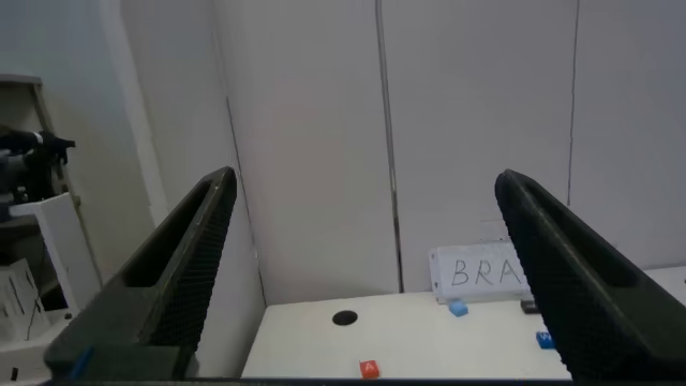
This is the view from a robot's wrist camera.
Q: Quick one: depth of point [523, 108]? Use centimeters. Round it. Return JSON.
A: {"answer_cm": 75}
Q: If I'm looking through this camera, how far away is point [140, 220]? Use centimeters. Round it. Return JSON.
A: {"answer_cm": 175}
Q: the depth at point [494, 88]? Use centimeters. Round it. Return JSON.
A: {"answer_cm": 74}
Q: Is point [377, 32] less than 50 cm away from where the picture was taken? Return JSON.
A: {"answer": false}
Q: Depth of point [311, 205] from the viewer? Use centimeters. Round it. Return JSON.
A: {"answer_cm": 82}
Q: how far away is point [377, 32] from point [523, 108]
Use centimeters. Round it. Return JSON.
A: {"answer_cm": 36}
